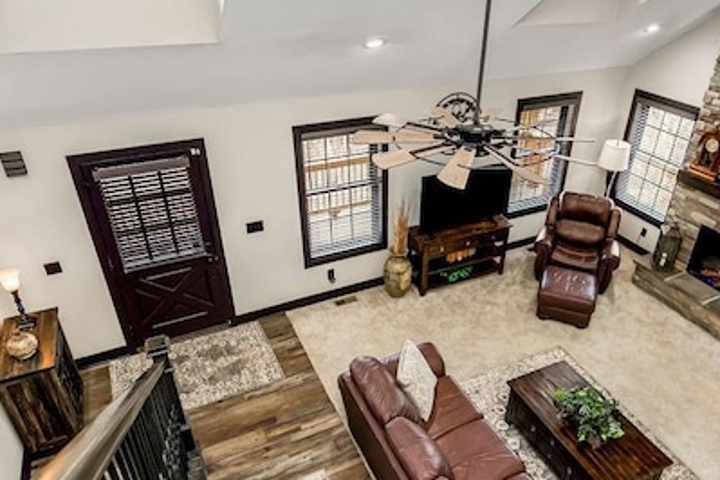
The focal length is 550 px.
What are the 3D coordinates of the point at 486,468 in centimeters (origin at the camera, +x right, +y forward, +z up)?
(88, 374, -158)

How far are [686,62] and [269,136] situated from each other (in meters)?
4.73

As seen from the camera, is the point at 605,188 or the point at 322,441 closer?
the point at 322,441

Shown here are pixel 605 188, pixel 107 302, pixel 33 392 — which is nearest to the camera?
pixel 33 392

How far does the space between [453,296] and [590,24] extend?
10.6ft

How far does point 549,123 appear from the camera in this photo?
267 inches

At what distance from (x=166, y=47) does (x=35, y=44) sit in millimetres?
721

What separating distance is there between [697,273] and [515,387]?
327cm

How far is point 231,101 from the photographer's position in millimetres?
5005

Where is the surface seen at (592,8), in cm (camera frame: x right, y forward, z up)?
(205, 460, 204)

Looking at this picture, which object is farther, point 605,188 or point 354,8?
point 605,188

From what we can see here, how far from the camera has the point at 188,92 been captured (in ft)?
15.0

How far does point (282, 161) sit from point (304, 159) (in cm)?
25

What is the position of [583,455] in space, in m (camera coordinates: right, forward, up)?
(1.62, 3.84, -1.55)

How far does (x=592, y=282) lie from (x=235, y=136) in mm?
4054

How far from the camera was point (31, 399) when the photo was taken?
4.44 metres

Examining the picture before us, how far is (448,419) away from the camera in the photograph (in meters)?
4.13

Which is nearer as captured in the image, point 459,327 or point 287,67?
point 287,67

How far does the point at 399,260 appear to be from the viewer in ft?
20.4

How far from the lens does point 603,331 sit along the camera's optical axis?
5720 millimetres

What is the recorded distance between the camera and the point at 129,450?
1.58 meters

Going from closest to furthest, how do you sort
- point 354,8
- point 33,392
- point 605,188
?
point 354,8 < point 33,392 < point 605,188

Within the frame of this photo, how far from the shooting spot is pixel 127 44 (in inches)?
139
